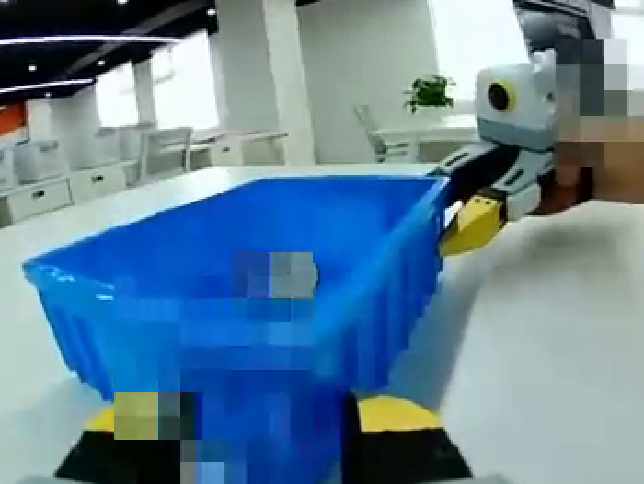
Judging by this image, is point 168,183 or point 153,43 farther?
point 153,43

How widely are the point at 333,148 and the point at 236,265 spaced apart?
4803mm

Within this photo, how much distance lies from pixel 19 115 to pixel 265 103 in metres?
4.78

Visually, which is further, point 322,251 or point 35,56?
point 35,56

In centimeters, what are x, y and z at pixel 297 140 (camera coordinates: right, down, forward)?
(-26.8, -113.6, 426.2)

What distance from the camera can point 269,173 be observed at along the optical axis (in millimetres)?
914

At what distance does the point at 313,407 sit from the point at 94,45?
6.41 meters

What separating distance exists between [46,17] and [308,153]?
3795 mm

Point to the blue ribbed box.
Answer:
[251, 297]

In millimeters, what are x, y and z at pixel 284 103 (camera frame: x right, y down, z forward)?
(-391, -1510, 4055)

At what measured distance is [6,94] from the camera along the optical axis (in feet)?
15.26

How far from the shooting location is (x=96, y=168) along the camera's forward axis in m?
2.01

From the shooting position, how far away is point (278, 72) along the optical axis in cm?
395.7

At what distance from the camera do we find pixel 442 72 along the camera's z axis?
420.1cm

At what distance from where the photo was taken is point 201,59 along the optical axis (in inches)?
199.11

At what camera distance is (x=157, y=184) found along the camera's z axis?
0.92 m

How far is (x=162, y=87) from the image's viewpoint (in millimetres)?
5435

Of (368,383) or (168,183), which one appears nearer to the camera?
(368,383)
